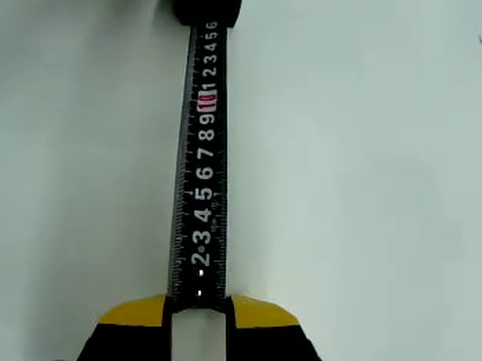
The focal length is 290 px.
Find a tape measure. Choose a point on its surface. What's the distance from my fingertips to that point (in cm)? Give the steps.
Where the fingertips would meet: at (212, 292), depth ≈ 12.5 cm
Tape measure: at (196, 287), depth ≈ 11.2 cm
Ahead = object depth - fingertip depth = 11.2 - 12.5 = -1.3 cm
Right of the fingertips ≈ -0.7 cm
Down from the fingertips ≈ -0.9 cm
Straight-line distance = √(ahead² + right² + down²) = √((-1.3)² + (-0.7)² + (-0.9)²) = 1.7 cm
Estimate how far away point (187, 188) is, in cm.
12.8
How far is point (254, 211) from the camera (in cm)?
14.1
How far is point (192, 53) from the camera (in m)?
0.163
